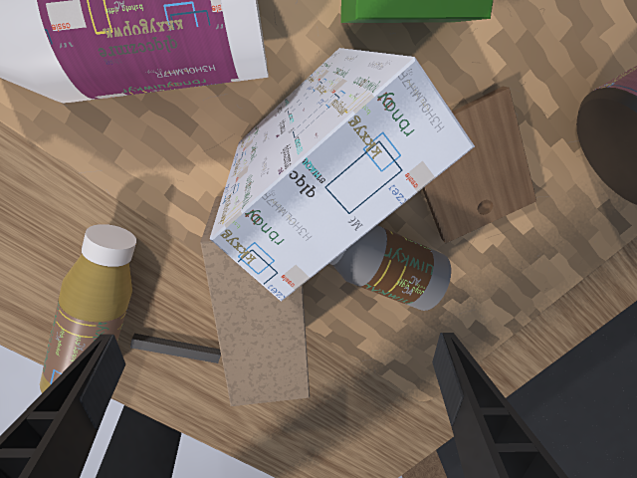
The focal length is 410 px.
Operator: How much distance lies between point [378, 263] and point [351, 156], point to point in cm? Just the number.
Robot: 14.7
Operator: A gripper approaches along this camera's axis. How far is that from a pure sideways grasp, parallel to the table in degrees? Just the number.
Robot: 64
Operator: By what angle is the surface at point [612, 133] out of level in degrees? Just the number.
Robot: 90
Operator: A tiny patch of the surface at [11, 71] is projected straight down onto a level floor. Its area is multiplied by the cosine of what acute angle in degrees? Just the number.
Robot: 43
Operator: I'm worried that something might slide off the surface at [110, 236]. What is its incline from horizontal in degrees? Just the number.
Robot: 90
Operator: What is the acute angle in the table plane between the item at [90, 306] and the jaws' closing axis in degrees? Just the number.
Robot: 67
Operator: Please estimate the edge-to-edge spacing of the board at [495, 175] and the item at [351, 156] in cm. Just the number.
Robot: 3.5
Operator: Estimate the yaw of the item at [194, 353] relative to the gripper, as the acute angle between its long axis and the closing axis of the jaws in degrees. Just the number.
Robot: 18
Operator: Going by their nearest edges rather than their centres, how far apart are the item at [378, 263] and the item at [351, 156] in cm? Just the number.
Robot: 4.0
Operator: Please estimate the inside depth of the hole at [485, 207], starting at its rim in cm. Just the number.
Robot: 0.4
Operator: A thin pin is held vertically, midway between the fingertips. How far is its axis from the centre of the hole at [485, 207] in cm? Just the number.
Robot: 15.1
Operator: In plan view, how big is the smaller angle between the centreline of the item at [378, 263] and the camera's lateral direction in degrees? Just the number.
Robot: 27
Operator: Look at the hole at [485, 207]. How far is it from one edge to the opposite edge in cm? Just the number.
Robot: 1.2
